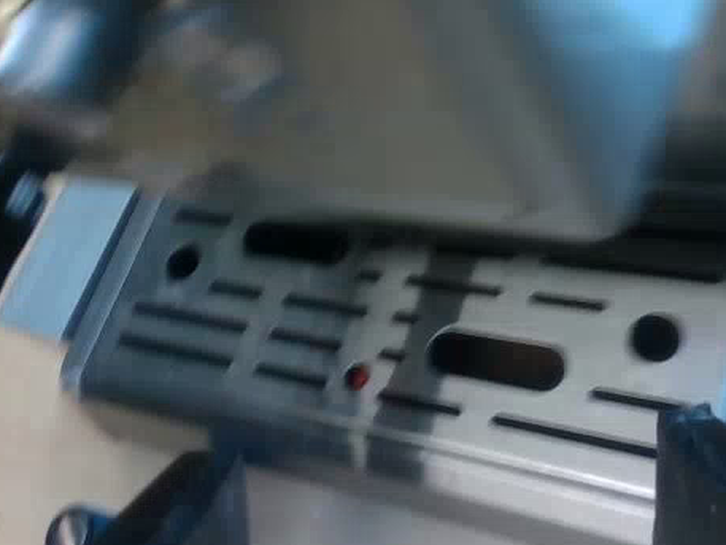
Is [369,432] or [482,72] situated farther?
[369,432]

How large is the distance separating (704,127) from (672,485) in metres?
0.23

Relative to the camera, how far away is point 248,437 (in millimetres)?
393

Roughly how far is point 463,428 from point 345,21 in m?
0.23

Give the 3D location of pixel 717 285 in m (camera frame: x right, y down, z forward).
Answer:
(0.119, 0.004, 0.320)

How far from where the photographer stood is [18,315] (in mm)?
493

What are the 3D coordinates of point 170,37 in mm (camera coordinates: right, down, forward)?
(-29, -36, 152)

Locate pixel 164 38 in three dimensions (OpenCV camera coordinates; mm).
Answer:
(-31, -36, 153)

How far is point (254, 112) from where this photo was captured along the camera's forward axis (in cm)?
16.4

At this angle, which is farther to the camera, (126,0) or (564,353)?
(564,353)

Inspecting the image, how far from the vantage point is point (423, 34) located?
12.3cm

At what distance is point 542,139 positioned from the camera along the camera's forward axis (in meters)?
0.13

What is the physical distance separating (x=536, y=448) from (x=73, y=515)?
0.19 metres

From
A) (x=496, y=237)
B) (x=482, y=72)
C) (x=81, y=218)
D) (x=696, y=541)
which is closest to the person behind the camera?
(x=696, y=541)

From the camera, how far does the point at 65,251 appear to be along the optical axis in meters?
0.50

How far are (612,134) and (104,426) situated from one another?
1.231ft

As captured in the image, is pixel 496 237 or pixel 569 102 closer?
pixel 569 102

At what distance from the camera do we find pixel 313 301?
0.40m

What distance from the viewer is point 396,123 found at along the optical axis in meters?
0.15

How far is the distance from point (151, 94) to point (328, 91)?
44 mm

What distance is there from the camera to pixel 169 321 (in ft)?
1.42

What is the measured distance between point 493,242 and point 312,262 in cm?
8.1

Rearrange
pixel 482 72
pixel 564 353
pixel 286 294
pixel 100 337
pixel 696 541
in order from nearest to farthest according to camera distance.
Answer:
1. pixel 696 541
2. pixel 482 72
3. pixel 564 353
4. pixel 286 294
5. pixel 100 337
